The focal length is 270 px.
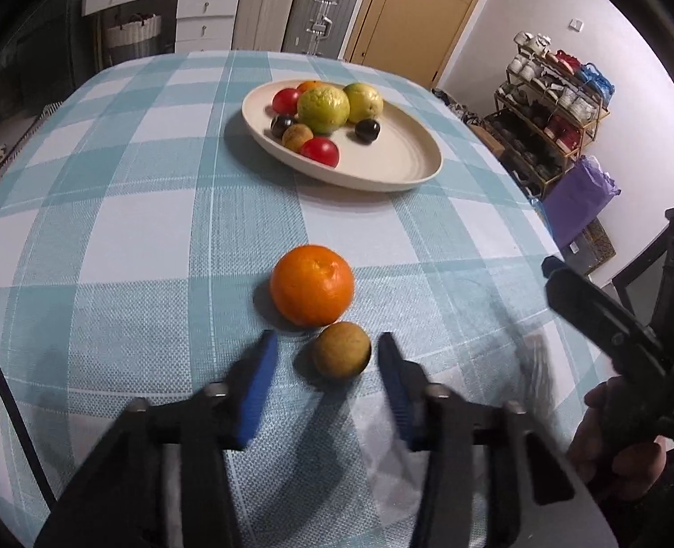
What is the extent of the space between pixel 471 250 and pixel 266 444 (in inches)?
8.26

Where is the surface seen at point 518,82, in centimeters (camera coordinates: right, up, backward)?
(121.3, 123.6, -115.0)

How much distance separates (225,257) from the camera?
0.148 metres

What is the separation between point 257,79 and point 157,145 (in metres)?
0.198

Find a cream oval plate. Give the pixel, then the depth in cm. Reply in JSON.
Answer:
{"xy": [401, 139], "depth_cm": 27.6}

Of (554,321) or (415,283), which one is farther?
(554,321)

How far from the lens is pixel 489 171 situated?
1.087 feet

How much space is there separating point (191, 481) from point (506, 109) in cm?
207.0

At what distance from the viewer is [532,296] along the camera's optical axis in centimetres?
21.5

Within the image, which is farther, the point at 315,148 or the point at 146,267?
the point at 315,148

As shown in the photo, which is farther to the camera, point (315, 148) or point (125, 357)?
point (315, 148)

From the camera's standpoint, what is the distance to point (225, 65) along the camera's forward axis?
309mm

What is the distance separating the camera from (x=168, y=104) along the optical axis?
0.217 meters

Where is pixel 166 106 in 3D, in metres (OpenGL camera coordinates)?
(-0.188, 0.184, -0.215)

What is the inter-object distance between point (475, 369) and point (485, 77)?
2.413 m

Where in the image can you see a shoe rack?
(551, 118)

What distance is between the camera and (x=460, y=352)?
160 mm

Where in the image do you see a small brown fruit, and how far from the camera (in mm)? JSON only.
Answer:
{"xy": [341, 349], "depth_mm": 115}

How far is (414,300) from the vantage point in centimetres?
17.1

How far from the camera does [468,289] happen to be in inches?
7.50

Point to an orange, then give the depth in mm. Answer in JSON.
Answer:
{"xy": [312, 283], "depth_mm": 121}
